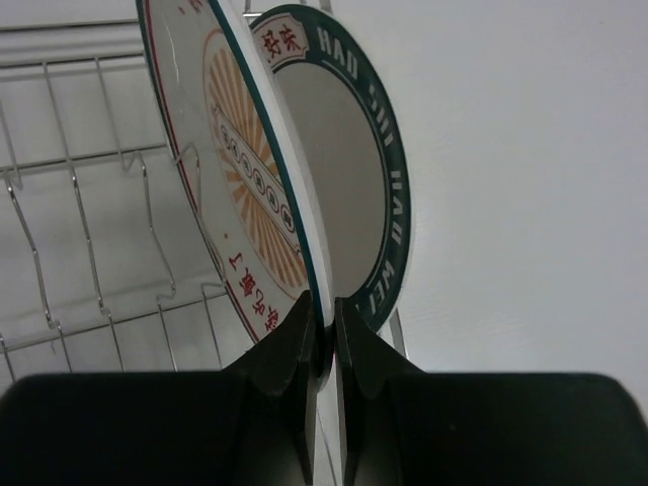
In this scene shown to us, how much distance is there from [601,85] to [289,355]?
473 millimetres

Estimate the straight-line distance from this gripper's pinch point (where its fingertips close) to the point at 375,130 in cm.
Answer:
8.3

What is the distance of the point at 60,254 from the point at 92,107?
0.106m

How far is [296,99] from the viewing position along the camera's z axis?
0.212 m

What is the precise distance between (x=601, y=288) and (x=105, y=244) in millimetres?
457

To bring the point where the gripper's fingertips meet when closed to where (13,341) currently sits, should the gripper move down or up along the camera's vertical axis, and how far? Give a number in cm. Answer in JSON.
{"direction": "down", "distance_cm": 4.2}

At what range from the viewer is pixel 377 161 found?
18.1cm

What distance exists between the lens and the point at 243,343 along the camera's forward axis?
306mm

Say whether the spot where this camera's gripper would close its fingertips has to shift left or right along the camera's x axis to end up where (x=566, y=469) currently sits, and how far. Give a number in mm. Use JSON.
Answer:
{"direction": "right", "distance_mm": 20}

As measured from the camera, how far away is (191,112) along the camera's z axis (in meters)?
0.183

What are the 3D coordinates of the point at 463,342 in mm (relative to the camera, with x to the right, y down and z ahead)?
(119, 85, 358)

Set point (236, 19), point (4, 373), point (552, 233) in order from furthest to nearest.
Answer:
point (552, 233) → point (4, 373) → point (236, 19)

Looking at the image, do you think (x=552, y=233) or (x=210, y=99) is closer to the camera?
(x=210, y=99)

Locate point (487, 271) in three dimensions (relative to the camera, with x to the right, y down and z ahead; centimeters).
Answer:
(14.4, 2.2, 36.7)

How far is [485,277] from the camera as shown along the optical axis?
36.6 centimetres

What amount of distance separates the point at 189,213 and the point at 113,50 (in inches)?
5.07

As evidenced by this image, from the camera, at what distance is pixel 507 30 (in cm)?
37.8

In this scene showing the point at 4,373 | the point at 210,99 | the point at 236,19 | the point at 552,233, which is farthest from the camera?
the point at 552,233

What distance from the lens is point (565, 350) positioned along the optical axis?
390 millimetres

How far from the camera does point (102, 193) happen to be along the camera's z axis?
11.09 inches

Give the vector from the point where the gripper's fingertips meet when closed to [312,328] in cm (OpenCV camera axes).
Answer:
(-0.2, 0.1, -3.9)

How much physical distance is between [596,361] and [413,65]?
1.131 feet

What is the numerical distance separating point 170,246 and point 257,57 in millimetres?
221

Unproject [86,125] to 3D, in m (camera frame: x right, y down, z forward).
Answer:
(-0.174, -0.087, 0.280)

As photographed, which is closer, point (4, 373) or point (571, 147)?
point (4, 373)

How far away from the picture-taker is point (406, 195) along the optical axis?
174mm

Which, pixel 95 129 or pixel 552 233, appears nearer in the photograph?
pixel 95 129
